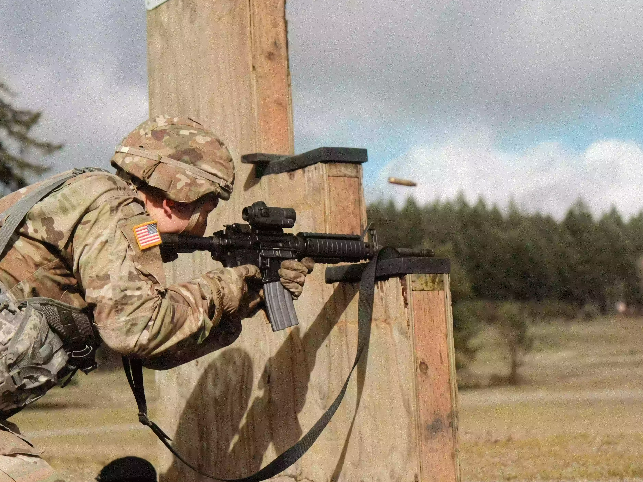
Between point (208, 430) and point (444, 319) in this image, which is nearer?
point (444, 319)

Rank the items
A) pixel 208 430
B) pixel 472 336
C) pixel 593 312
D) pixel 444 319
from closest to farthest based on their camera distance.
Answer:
1. pixel 444 319
2. pixel 208 430
3. pixel 472 336
4. pixel 593 312

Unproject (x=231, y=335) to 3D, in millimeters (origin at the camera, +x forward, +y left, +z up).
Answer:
(4263, 378, -394)

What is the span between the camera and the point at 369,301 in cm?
462

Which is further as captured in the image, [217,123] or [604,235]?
[604,235]

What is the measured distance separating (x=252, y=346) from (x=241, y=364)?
0.15 metres

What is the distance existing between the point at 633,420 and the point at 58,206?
11.8 metres

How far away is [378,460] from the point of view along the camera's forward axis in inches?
186

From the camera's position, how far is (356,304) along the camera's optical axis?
4.80 metres

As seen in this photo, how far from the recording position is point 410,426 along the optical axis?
15.1 ft

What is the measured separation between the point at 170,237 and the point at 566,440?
19.0 ft

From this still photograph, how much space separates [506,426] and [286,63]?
8.84 m

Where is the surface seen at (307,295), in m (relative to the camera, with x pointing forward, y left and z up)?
(5.06, 0.07, -0.27)

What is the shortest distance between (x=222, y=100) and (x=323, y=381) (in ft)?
5.38

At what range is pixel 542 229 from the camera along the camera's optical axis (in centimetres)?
8013

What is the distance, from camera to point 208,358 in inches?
222

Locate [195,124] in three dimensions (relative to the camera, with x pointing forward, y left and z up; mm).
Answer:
(4230, 527, 488)

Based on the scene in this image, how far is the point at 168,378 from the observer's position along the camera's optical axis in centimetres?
594

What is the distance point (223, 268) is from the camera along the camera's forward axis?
4.29m

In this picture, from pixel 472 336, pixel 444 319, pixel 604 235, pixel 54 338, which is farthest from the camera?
pixel 604 235

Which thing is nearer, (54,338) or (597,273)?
(54,338)

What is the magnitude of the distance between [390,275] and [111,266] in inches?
58.4

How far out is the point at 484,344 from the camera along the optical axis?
39.3 metres
